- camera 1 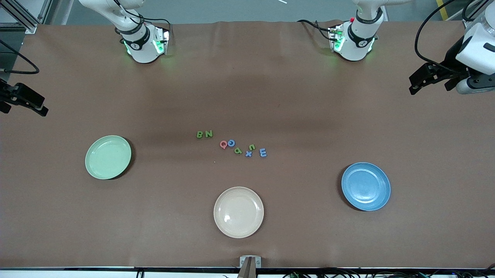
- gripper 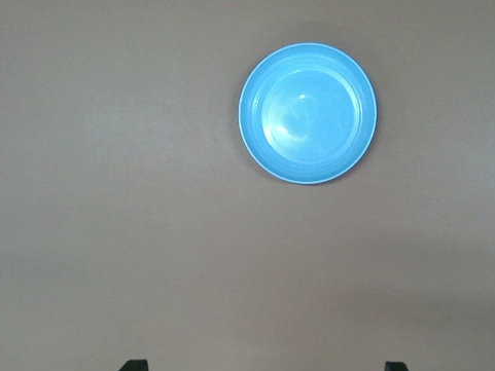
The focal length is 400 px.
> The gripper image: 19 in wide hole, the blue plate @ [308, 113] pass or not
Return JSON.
{"result": true}
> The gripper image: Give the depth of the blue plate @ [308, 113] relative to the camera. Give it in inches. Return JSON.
{"result_in": 23.4}
